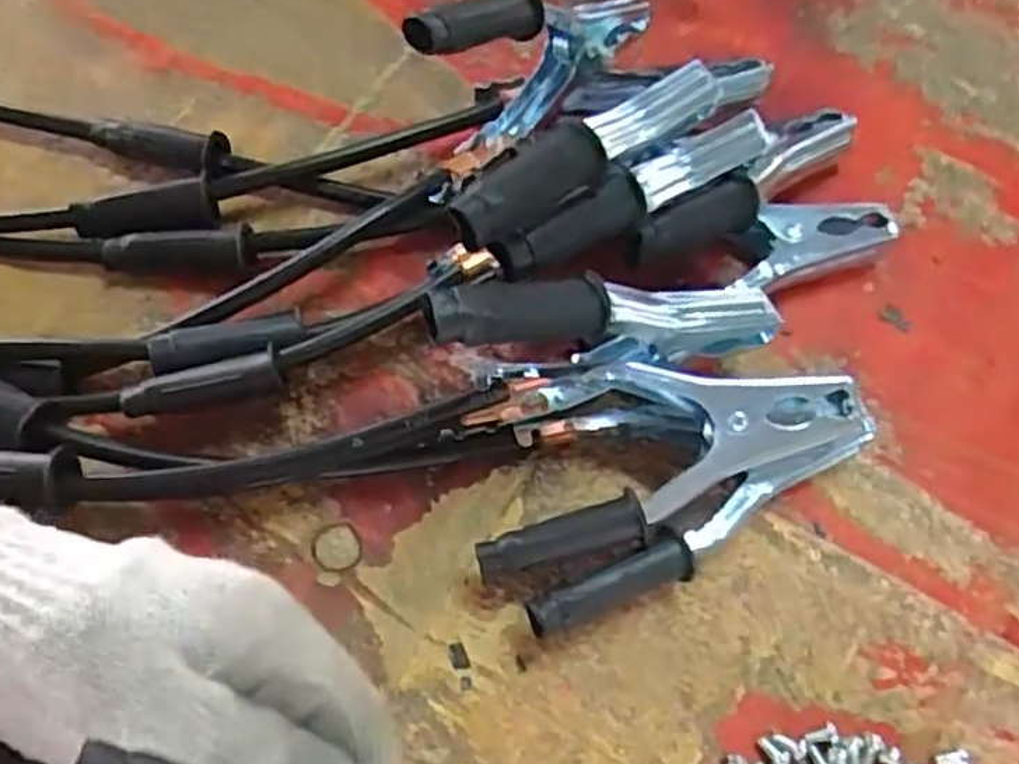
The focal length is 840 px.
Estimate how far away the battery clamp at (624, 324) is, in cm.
30.9
